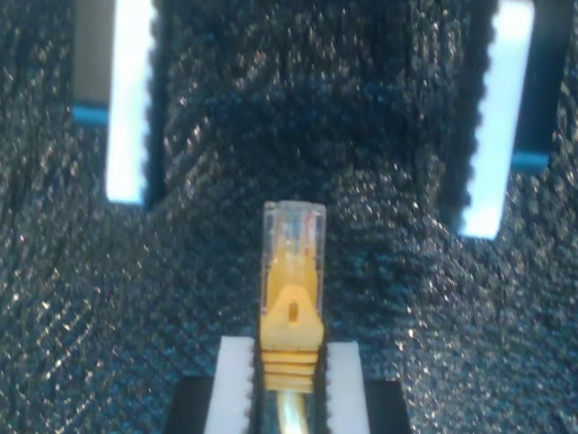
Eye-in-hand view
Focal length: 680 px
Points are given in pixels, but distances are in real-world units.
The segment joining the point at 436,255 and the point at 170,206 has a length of 14.7 cm.
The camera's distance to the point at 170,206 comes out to 37.8 cm.
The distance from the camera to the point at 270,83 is 37.8 cm.
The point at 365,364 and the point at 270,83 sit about 16.0 cm from each other.
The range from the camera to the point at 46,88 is 38.6 cm.
